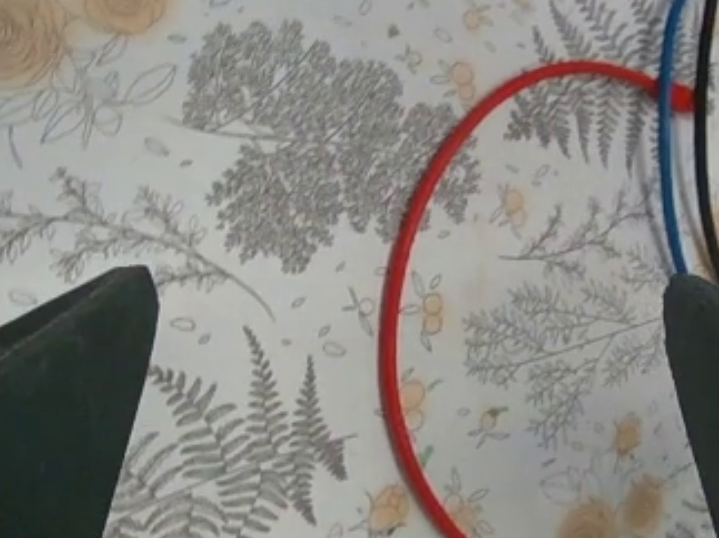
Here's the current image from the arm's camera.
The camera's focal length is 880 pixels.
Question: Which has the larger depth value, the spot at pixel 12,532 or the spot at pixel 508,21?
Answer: In this photo, of the spot at pixel 12,532 and the spot at pixel 508,21, the more distant one is the spot at pixel 508,21.

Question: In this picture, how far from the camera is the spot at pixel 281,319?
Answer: The spot at pixel 281,319 is at a depth of 0.317 m.

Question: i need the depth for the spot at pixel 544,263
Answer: The range from the camera to the spot at pixel 544,263 is 0.387 m.

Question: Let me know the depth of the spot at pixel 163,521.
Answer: The photo places the spot at pixel 163,521 at a depth of 0.297 m.

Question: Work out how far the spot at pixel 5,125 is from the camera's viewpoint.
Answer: Seen from the camera, the spot at pixel 5,125 lies at a depth of 0.264 m.

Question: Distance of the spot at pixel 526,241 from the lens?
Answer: The estimated depth of the spot at pixel 526,241 from the camera is 0.380 m.

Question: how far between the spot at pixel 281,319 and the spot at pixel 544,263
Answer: The 3D distance between the spot at pixel 281,319 and the spot at pixel 544,263 comes to 0.132 m.

